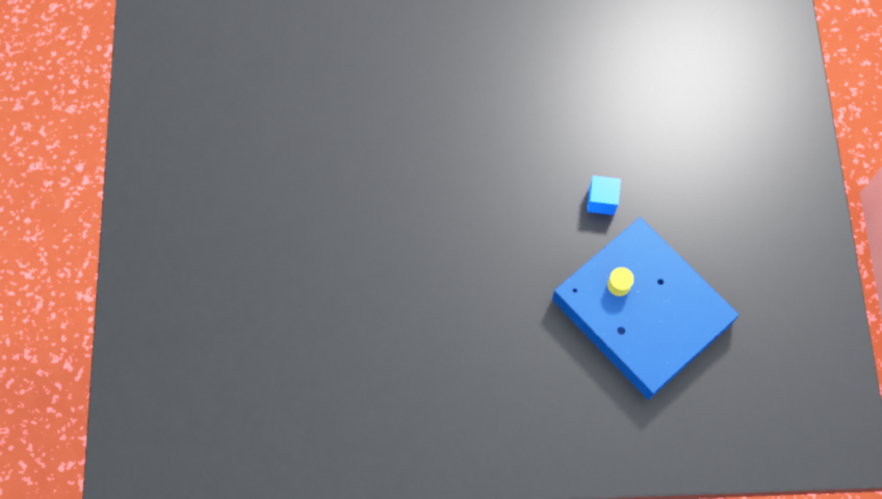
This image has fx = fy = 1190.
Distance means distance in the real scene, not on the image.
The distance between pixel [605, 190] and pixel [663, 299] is 0.13 m.
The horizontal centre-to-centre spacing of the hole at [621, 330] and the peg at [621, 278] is 0.05 m.
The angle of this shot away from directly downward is 20°.
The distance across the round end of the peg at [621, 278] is 0.02 m.
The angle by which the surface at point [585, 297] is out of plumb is 90°.
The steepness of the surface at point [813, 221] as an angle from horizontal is 0°.
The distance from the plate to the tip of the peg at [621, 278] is 0.02 m.
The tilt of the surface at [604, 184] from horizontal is 0°.
